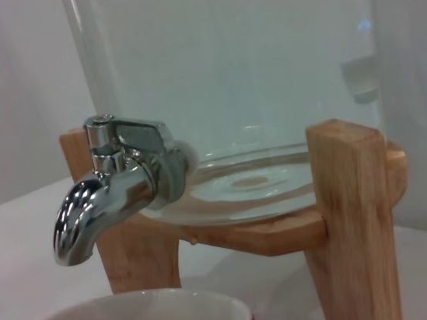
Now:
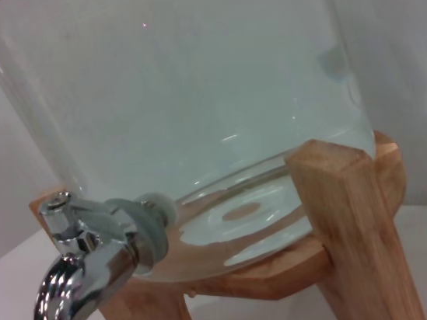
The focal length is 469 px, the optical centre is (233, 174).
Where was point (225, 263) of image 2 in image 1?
[230, 217]
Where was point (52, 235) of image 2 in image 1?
[90, 150]
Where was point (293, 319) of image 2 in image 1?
[273, 303]
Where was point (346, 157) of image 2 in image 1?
[362, 132]
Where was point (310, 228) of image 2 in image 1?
[313, 201]
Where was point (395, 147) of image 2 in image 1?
[403, 154]
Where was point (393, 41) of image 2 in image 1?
[419, 68]
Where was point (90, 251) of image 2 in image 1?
[118, 172]
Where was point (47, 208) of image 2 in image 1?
[92, 123]
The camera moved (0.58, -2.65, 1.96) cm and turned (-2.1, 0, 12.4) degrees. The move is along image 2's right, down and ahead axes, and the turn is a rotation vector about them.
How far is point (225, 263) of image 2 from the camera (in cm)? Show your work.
In image 1: (230, 217)
Lens distortion: small
With the camera's turn undone = (230, 217) rotated by (2.1, 0, -12.4) degrees = (237, 199)
Parallax in y = 199 - 263 = -64 px
Pixels from centre = 199 - 174 = 25 px
Depth = (focal length * move down - pixels from centre * move ahead) / parallax = (469 * (-2.65) - 25 * 1.96) / (-64) = (-1242.85 - 49) / (-64) = -1291.85 / (-64) = 20.2 cm
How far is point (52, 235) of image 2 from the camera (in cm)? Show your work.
In image 1: (90, 150)
Lens distortion: small
With the camera's turn undone = (90, 150) rotated by (2.1, 0, -12.4) degrees = (86, 164)
Parallax in y = 164 - 235 = -71 px
Pixels from centre = 164 - 174 = -10 px
Depth = (focal length * move down - pixels from centre * move ahead) / parallax = (469 * (-2.65) - (-10) * 1.96) / (-71) = (-1242.85 - (-19.6)) / (-71) = -1223.25 / (-71) = 17.2 cm
